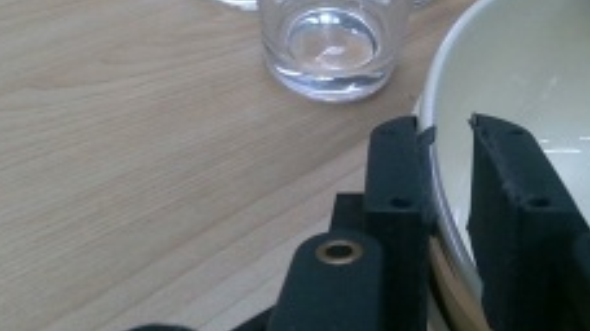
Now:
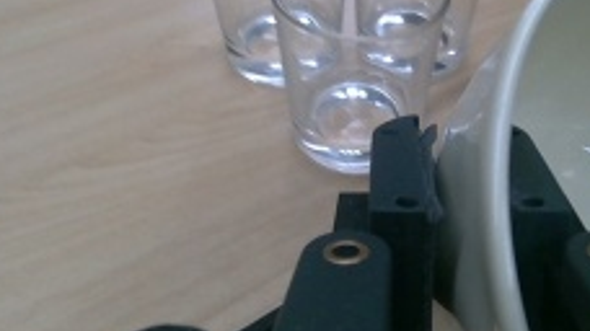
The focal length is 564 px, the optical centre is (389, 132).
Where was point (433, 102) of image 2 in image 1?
[411, 30]
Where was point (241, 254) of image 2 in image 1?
[212, 182]
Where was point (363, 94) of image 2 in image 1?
[338, 21]
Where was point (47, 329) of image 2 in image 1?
[4, 257]
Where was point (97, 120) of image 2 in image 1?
[48, 39]
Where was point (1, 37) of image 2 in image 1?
out of view
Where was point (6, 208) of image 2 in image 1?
out of view
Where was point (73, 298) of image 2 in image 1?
[31, 225]
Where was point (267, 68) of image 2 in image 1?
out of view
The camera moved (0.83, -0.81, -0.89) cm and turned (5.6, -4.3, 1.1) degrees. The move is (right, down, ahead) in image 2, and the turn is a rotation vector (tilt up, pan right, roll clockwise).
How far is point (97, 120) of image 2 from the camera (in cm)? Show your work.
Same point in image 1: (48, 39)
Lens distortion: small
Corrected for the turn = (48, 39) rotated by (-5.6, 4.3, -1.1) degrees = (105, 103)
Shift in y = 103 - 120 = -17 px
Pixels from centre = 103 - 132 = -29 px
Depth = (focal length · move down - pixels from centre · move ahead) / shift = (564 · (-0.81) - (-29) · (-0.89)) / (-17) = (-456.84 - 25.81) / (-17) = -482.65 / (-17) = 28.4 cm
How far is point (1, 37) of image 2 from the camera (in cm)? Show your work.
Same point in image 1: out of view, so can't triangulate
Estimated depth ≈ 31.9 cm
